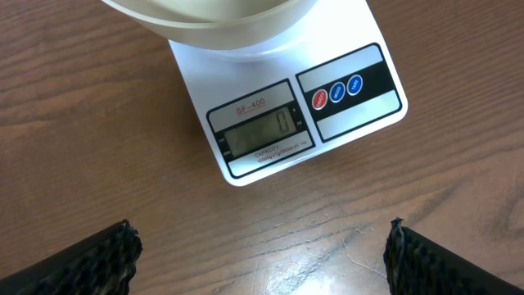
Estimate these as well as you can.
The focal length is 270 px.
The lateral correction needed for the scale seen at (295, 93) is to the right.
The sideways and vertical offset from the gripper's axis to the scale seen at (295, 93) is 24 mm right and 21 mm up.
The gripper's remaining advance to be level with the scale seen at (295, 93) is 125 mm.
